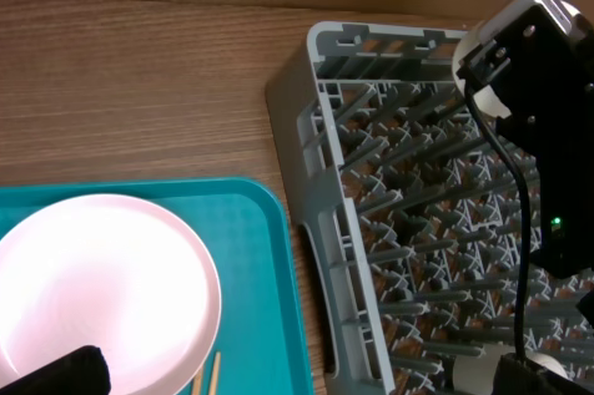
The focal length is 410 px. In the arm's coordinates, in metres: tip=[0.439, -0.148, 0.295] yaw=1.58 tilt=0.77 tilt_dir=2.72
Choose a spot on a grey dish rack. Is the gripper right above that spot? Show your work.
Grey dish rack: at (441, 248)
Where the gripper would land: (175, 332)
Error right in the picture ≈ 0.285 m
Error up in the picture ≈ 0.093 m
Picture right, in the arm's axes = (cos(yaw), sin(yaw)) = (cos(1.58), sin(1.58)) = (-0.009, 1.000)
Picture up, in the arm's axes = (-sin(yaw), cos(yaw)) = (-1.000, -0.009)
Move = error right · picture right + error up · picture up = 0.285 · (-0.009, 1.000) + 0.093 · (-1.000, -0.009) = (-0.096, 0.284) m
New position = tip + move = (0.439, -0.148) + (-0.096, 0.284) = (0.343, 0.136) m
Length of the move = √((-0.096)² + 0.284²) = 0.300 m
Lined up (within 0.02 m)? 0.300 ≥ 0.02, so no
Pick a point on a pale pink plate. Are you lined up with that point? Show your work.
Pale pink plate: at (96, 278)
Where the gripper would land: (175, 332)
Error right in the picture ≈ -0.068 m
Error up in the picture ≈ 0.044 m
Picture right, in the arm's axes = (cos(yaw), sin(yaw)) = (cos(1.58), sin(1.58)) = (-0.009, 1.000)
Picture up, in the arm's axes = (-sin(yaw), cos(yaw)) = (-1.000, -0.009)
Move = error right · picture right + error up · picture up = -0.068 · (-0.009, 1.000) + 0.044 · (-1.000, -0.009) = (-0.043, -0.068) m
New position = tip + move = (0.439, -0.148) + (-0.043, -0.068) = (0.396, -0.216) m
Length of the move = √((-0.043)² + (-0.068)²) = 0.080 m
Lined up (within 0.02 m)? 0.080 ≥ 0.02, so no
